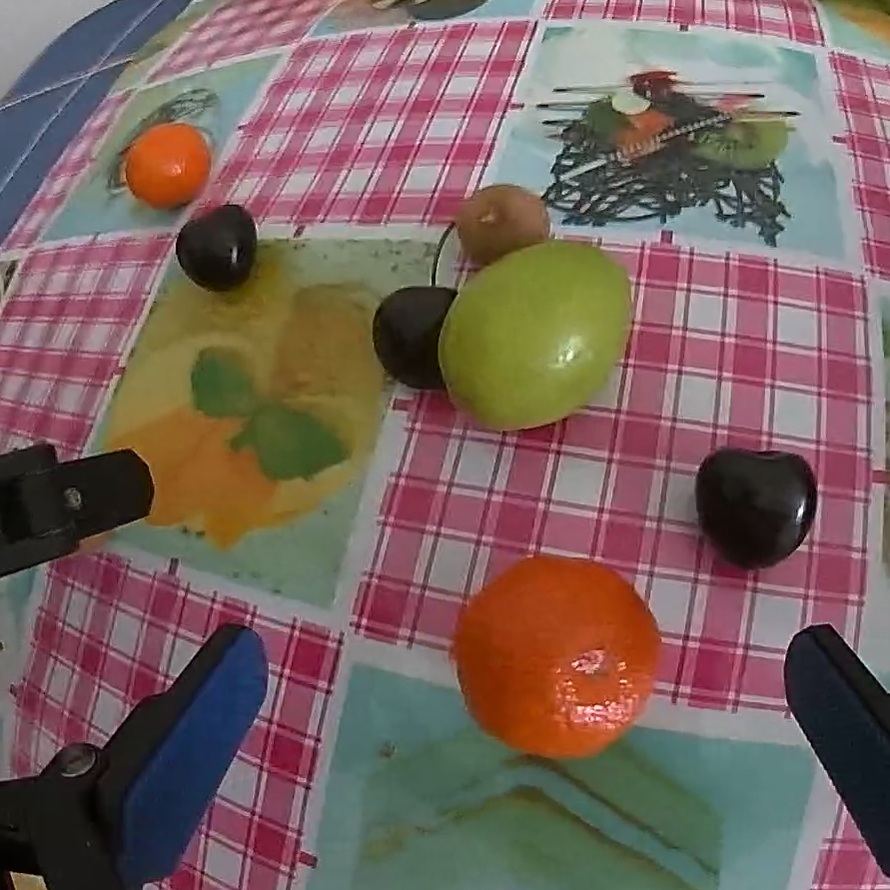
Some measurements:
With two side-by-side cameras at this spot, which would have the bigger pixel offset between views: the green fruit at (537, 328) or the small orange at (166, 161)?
the green fruit

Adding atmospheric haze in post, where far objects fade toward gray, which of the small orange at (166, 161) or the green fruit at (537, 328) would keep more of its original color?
the green fruit

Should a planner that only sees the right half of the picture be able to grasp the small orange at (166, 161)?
no

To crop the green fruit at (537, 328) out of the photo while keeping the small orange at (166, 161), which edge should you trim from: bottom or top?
bottom

